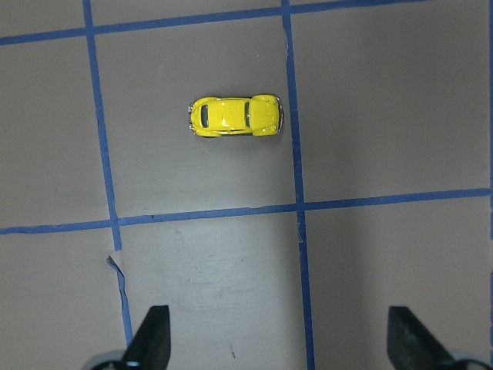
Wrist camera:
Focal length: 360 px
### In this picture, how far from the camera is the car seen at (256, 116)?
416 mm

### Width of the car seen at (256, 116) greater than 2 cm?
yep

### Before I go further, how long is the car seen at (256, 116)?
111 mm

